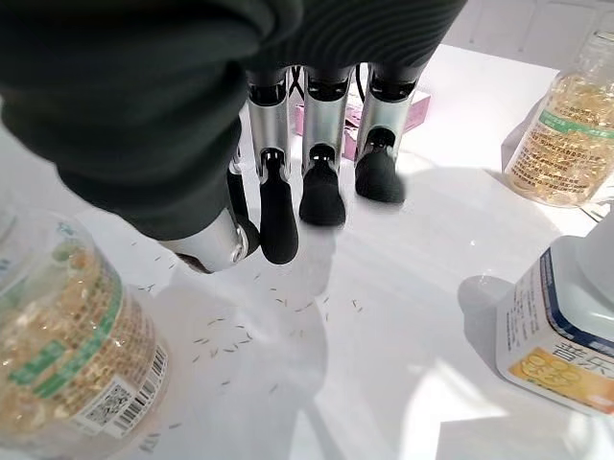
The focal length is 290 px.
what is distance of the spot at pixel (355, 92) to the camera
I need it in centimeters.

24.0 centimeters.

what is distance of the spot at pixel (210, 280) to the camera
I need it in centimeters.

15.1 centimeters.

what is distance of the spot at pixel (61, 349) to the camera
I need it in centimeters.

8.1 centimeters.

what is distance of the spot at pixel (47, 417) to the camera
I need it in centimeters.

8.2 centimeters.

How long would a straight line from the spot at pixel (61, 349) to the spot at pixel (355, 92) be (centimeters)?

24.2 centimeters.

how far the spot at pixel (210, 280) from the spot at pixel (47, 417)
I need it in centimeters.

7.8 centimeters.

